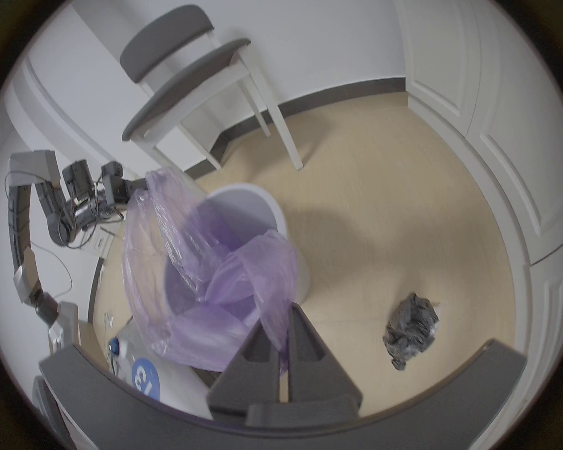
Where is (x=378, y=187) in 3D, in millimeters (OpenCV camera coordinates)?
(278, -108, 383)

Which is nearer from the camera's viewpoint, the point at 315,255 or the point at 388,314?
the point at 388,314

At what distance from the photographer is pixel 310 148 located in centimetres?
56.9

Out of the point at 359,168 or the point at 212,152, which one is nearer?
the point at 359,168

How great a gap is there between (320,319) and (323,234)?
0.21 metres

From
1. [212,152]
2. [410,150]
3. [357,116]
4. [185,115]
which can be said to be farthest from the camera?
[212,152]

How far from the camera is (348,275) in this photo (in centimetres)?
32.1

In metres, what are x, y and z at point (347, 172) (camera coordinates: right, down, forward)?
(0.212, -0.168, 0.447)

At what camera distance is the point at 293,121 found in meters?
0.74

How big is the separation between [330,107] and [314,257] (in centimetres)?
80.7

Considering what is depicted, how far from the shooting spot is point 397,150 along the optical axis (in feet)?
1.33

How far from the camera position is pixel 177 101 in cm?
24.3

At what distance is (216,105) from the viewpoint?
27.59 inches

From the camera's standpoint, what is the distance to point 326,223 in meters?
0.40

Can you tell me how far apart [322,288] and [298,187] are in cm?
32.5

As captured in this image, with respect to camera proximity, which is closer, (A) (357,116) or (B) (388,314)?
(B) (388,314)

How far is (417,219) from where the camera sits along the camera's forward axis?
301 mm

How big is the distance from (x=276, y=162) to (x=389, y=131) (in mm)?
480

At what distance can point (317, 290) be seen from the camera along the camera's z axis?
1.093 feet

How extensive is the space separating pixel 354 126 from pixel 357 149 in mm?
165

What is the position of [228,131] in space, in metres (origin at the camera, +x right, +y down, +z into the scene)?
(-0.343, -0.606, 0.852)

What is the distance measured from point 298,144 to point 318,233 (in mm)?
433

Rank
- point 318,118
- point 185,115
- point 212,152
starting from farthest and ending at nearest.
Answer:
point 212,152
point 318,118
point 185,115
